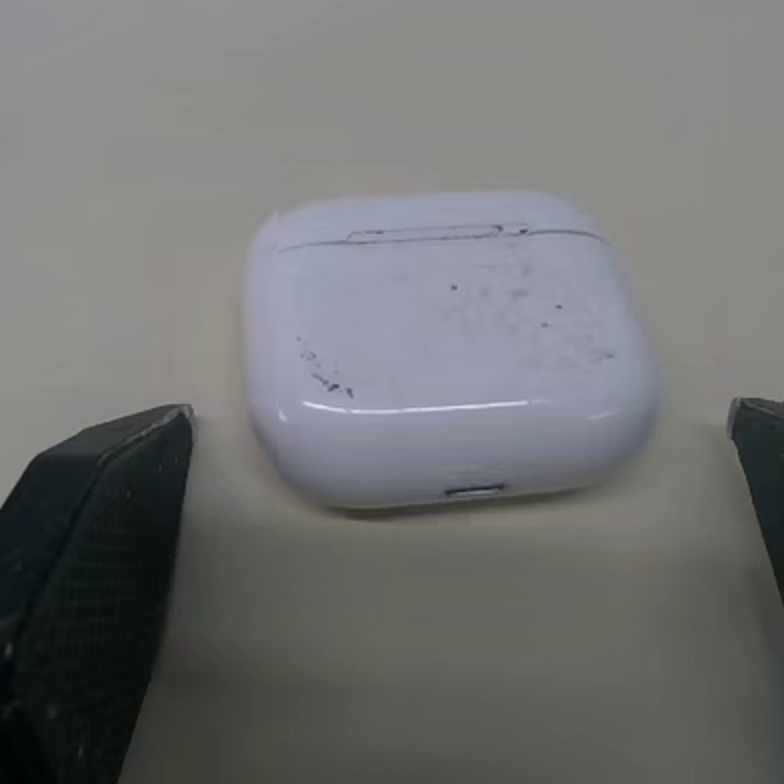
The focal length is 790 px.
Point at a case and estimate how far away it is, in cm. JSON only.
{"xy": [449, 347], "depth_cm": 9.1}
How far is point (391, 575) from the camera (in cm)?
9.6
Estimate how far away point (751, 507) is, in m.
0.102
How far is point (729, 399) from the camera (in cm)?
10.9
